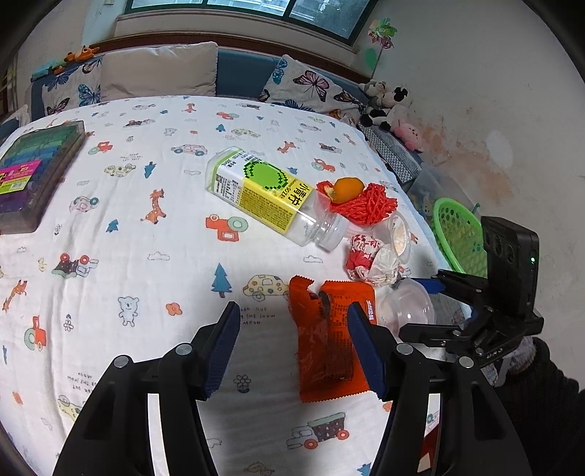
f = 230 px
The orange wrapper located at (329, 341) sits 174 millimeters from the camera.
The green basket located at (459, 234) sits 490 millimeters from the camera.
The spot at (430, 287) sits 220 millimeters from the camera.
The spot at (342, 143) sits 463 millimeters from the camera.
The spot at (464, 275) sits 217 millimeters from the camera.
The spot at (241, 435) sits 123 millimeters from the camera.
